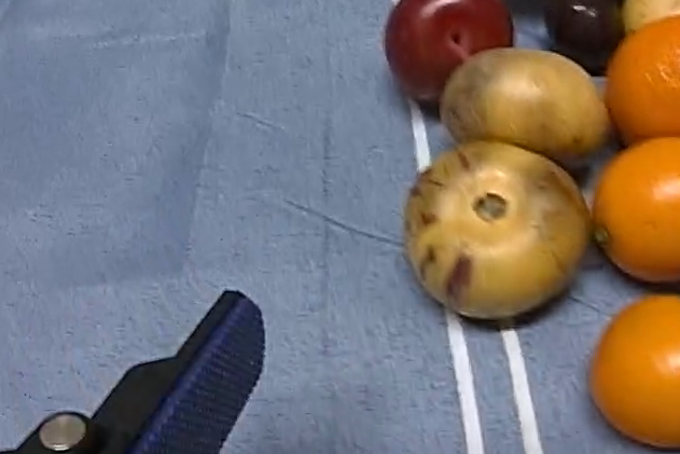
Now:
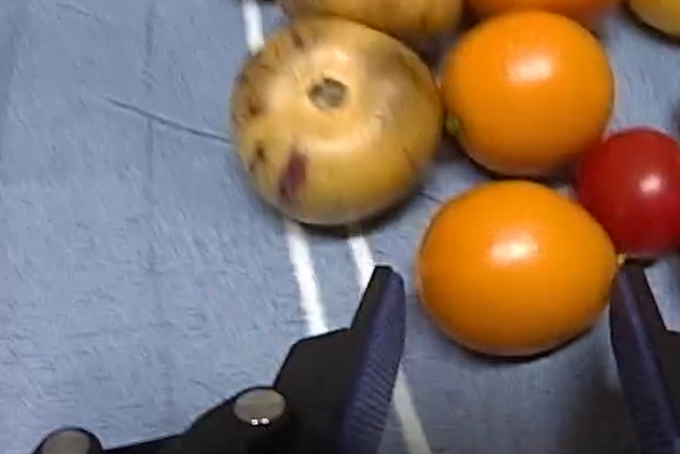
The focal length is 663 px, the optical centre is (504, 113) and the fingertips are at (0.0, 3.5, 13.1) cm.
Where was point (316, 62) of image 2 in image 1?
[480, 179]
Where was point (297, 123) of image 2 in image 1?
[464, 231]
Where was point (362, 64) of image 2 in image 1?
[520, 182]
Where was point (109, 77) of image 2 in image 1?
[289, 182]
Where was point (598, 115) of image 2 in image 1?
out of view
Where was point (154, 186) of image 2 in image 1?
[330, 280]
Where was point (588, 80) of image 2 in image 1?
out of view
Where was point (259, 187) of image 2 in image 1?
[426, 284]
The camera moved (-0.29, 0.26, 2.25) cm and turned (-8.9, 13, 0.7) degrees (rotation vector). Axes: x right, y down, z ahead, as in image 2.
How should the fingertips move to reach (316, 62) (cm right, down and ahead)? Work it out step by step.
Match in image 1: (480, 179)
Lens distortion: too large to triangulate
Depth: about 13.3 cm
Right of the camera = (x - centre x) * depth / focal length = (316 - 504) * 13.3 / 663 = -3.8 cm
Down from the camera = (y - centre y) * depth / focal length = (62 - 113) * 13.3 / 663 = -1.0 cm
Offset = (right, down, depth) - fingertips = (-3.8, -1.0, 13.3) - (0.0, 3.5, 13.1) = (-3.8, -4.5, 0.2) cm
Between the fingers? no
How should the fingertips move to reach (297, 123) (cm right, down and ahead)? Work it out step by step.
Match in image 1: (464, 231)
Lens distortion: too large to triangulate
Depth: about 12.7 cm
Right of the camera = (x - centre x) * depth / focal length = (297 - 504) * 12.7 / 663 = -4.0 cm
Down from the camera = (y - centre y) * depth / focal length = (123 - 113) * 12.7 / 663 = 0.2 cm
Offset = (right, down, depth) - fingertips = (-4.0, 0.2, 12.7) - (0.0, 3.5, 13.1) = (-4.0, -3.3, -0.4) cm
Between the fingers? no
